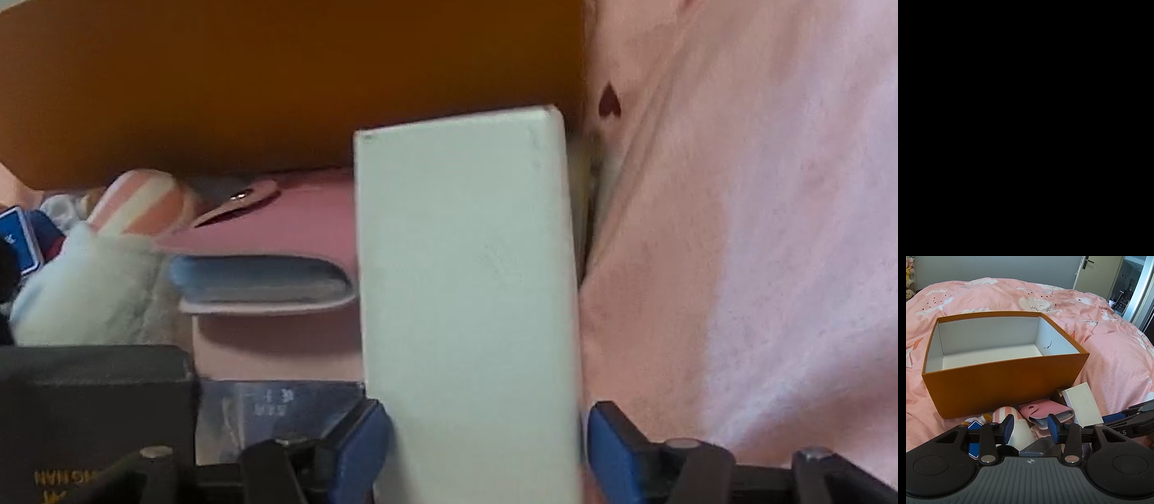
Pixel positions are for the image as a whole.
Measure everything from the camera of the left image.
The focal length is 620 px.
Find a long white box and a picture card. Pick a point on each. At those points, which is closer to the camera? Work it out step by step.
Long white box: at (467, 307), depth ~ 13.3 cm
Picture card: at (271, 405), depth ~ 16.7 cm
Compare the depths: 13.3 < 16.7
Closer to the camera: long white box
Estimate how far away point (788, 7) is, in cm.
15.5
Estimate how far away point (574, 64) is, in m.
0.199
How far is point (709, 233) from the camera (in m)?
0.165
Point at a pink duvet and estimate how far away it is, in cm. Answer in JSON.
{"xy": [867, 169], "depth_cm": 12.5}
